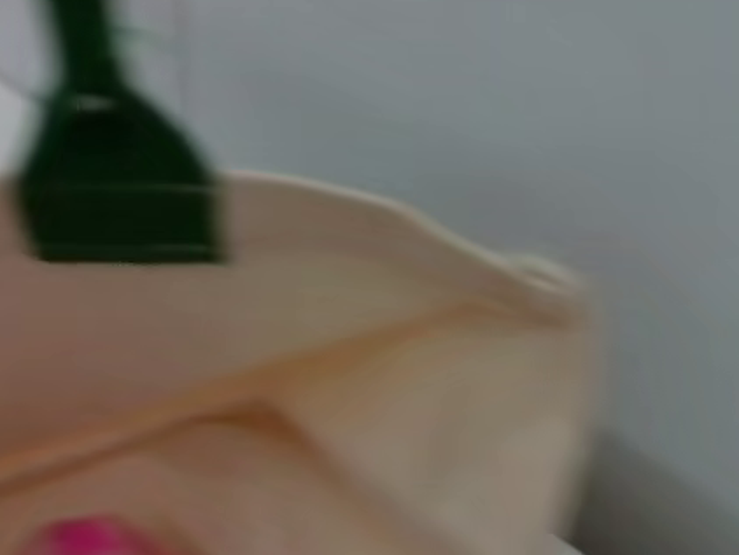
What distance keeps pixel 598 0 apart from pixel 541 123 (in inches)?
2.02

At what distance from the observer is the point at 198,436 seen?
430 millimetres

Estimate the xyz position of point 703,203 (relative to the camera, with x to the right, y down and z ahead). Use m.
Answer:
(0.106, -0.023, 0.347)

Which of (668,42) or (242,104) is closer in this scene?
(668,42)

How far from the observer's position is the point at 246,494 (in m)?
0.413

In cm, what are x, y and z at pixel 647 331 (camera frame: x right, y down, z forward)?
(10.0, 2.0, 38.8)

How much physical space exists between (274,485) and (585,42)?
0.202 metres

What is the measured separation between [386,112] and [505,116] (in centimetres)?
6.2

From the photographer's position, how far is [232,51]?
48.8 cm

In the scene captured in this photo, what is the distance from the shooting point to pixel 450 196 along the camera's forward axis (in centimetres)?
42.9

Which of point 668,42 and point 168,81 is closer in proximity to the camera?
point 668,42

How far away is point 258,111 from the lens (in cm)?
49.3

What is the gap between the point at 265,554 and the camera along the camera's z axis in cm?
39.6

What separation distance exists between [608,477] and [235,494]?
0.497 feet

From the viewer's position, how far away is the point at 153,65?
0.537 meters

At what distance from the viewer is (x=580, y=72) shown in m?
0.358

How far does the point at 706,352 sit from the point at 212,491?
0.191 metres

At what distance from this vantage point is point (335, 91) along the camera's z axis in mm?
450

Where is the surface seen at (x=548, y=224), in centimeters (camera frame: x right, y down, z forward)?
(6.6, -1.9, 39.9)

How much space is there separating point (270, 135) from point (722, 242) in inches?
8.78

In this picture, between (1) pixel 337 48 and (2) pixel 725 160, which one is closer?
(2) pixel 725 160
